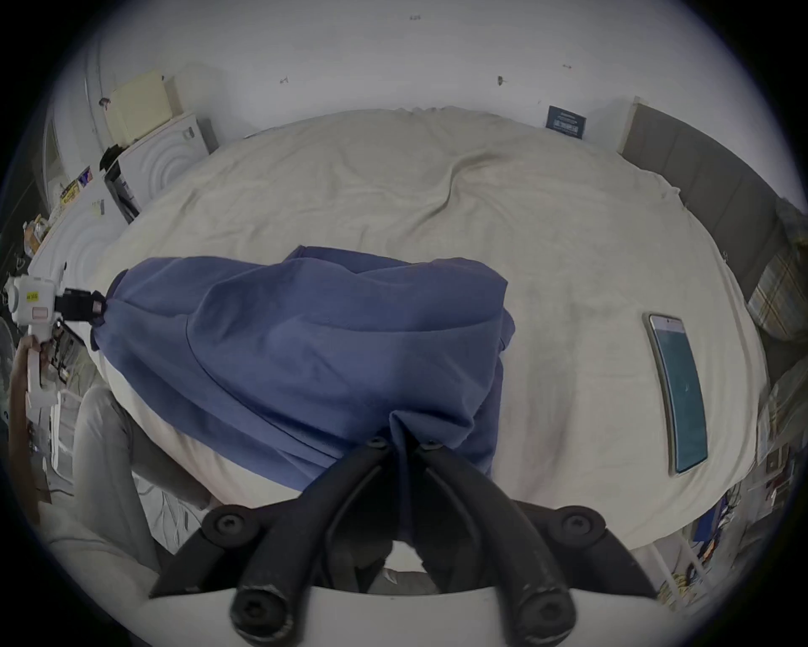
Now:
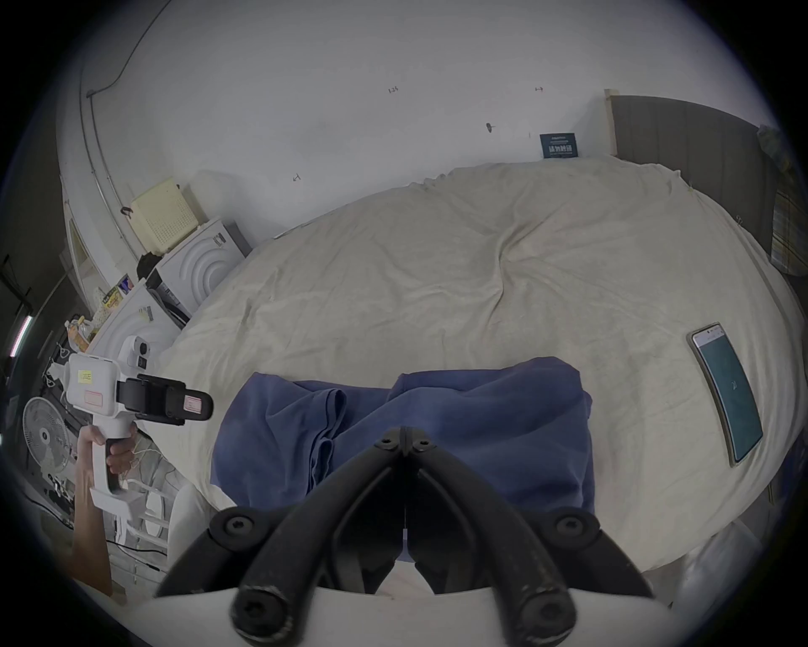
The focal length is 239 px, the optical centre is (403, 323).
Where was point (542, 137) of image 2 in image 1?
[551, 108]
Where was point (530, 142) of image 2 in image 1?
[537, 109]
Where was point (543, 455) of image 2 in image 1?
[432, 368]
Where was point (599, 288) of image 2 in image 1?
[555, 232]
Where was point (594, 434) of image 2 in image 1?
[510, 373]
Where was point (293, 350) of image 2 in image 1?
[217, 232]
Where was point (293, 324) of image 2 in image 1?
[226, 209]
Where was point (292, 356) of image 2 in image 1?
[213, 238]
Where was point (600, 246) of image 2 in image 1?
[569, 200]
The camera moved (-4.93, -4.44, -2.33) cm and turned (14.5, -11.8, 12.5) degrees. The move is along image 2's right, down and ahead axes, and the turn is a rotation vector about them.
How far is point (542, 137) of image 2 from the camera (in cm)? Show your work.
Same point in image 1: (551, 108)
Lens distortion: too large to triangulate
Depth by eye ≈ 71.2 cm
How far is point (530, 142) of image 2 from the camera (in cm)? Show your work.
Same point in image 1: (537, 109)
Lens distortion: too large to triangulate
Depth by eye ≈ 74.8 cm
